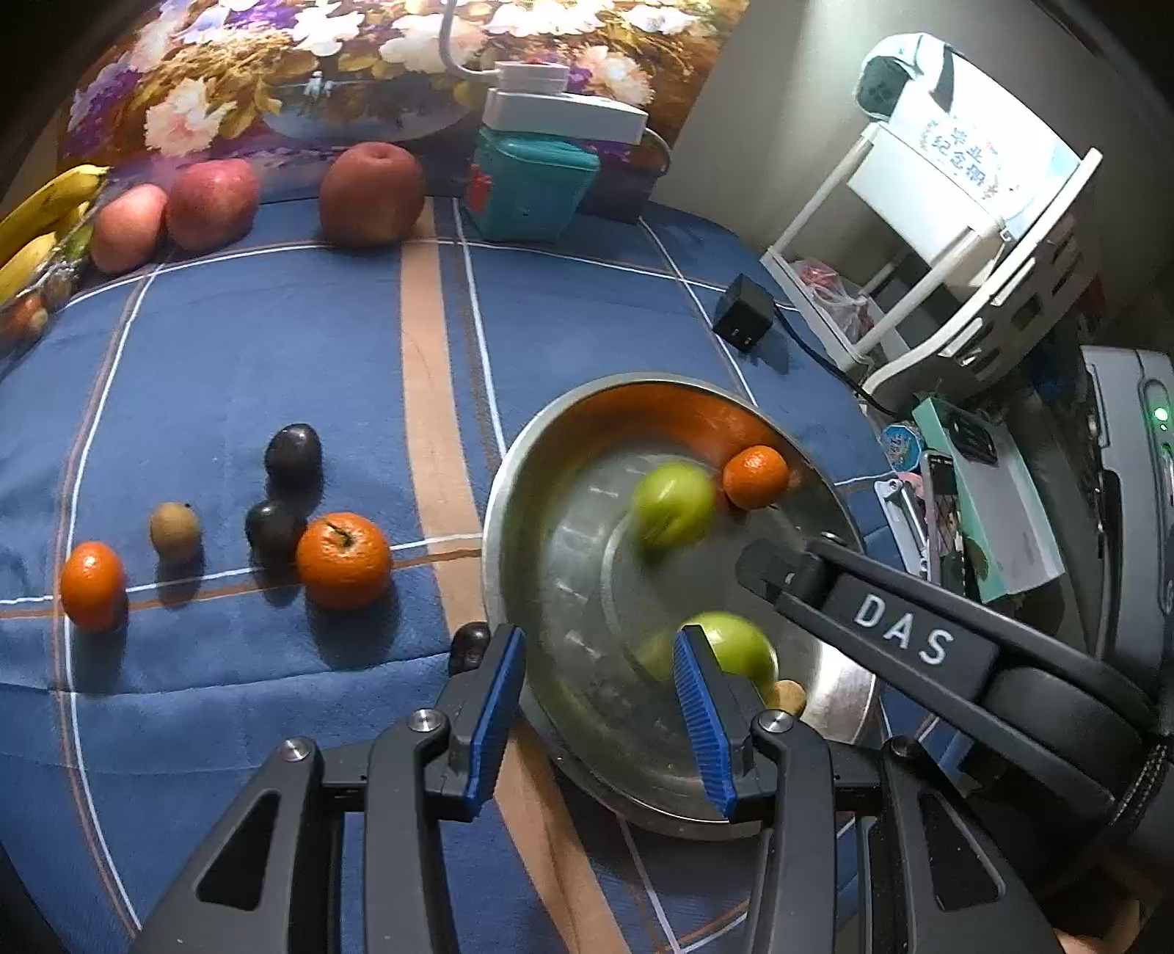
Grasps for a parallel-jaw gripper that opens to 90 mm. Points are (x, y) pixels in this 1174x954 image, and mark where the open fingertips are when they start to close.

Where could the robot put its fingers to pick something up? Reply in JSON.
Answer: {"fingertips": [[280, 592], [413, 544]]}

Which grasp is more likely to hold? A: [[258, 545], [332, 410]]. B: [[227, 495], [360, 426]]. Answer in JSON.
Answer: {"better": "B", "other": "blocked"}

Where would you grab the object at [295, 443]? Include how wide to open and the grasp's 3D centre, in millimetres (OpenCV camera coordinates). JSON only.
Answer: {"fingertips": [[246, 485], [345, 445]], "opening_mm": 50, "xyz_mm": [-130, -23, 164]}

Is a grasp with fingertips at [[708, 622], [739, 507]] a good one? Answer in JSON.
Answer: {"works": false, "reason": "misses"}

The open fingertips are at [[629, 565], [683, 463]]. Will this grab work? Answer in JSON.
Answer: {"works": true}

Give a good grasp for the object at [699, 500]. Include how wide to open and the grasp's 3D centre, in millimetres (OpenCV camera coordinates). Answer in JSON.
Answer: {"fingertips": [[628, 466], [705, 561]], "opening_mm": 63, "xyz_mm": [37, -1, 229]}

